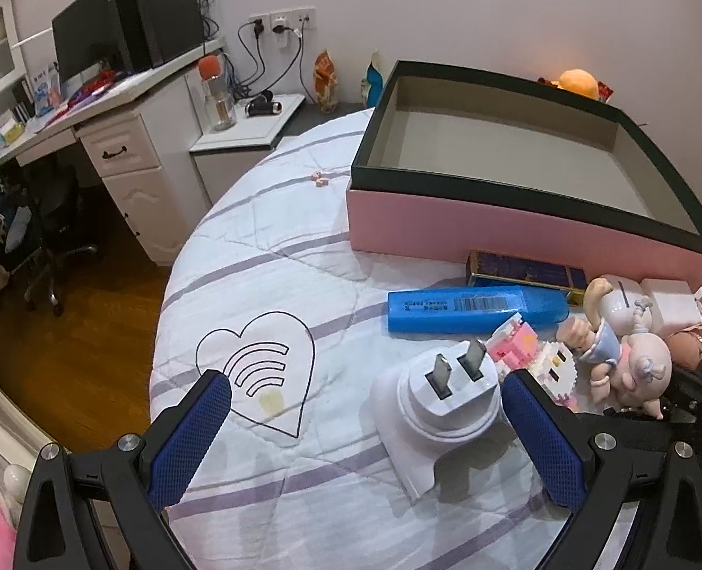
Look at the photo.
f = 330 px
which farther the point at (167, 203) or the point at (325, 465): point at (167, 203)
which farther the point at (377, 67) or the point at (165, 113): point at (377, 67)
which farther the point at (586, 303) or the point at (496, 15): point at (496, 15)
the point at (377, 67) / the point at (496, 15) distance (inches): 18
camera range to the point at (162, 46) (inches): 26
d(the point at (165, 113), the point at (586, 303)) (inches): 41
